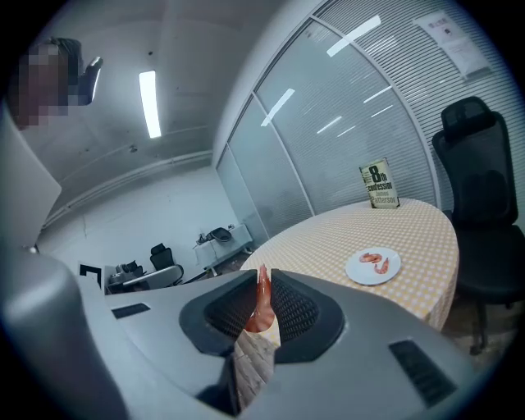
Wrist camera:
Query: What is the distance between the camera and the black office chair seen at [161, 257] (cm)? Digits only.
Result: 198.0
